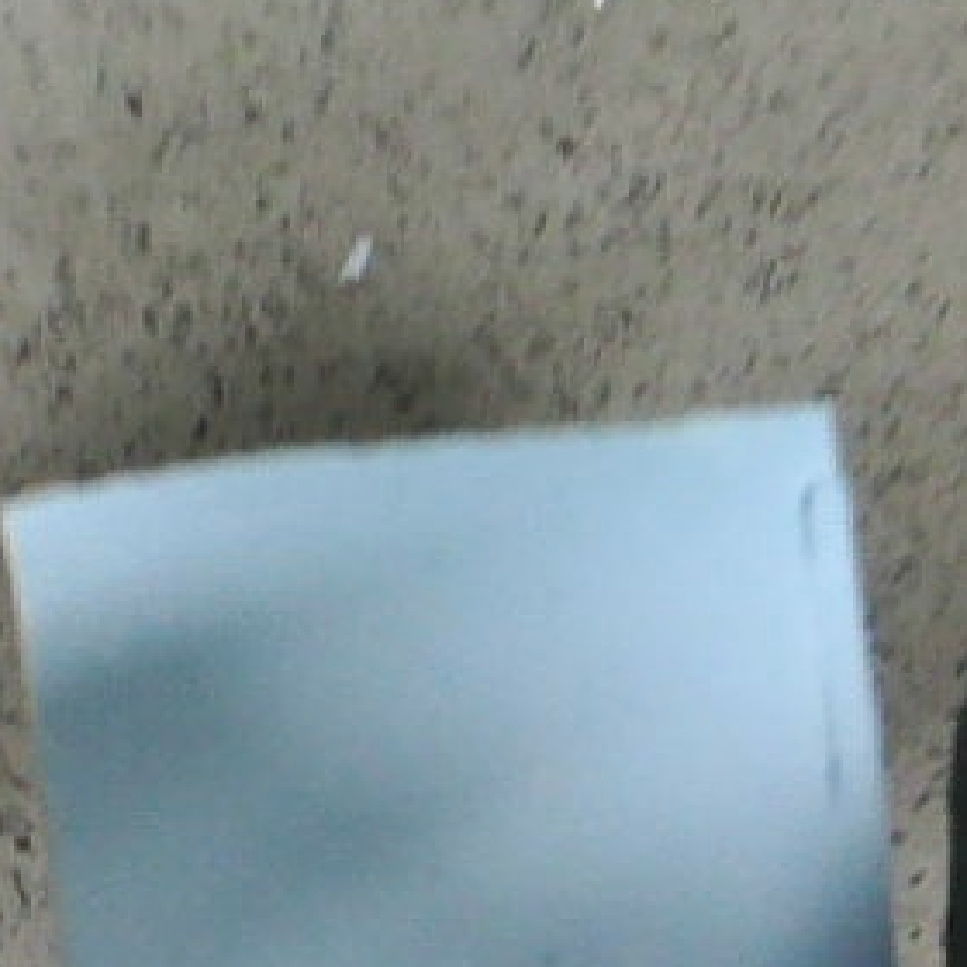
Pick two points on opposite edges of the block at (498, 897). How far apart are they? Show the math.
Actual size ≈ 5.5 cm
Edges: (65, 941), (883, 858)
Apparent size = √((883 - 65)² + (941 - 858)²) = 822 px
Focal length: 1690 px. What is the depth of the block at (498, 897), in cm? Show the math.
Distance = focal length × actual size / apparent size = 1690 × 5.5 / 822 = 11.3 cm
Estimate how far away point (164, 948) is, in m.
0.111
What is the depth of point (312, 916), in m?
0.112
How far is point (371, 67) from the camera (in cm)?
24.1
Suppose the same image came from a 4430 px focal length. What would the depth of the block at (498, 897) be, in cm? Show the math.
Distance = focal length × actual size / apparent size = 4430 × 5.5 / 822 = 29.6 cm
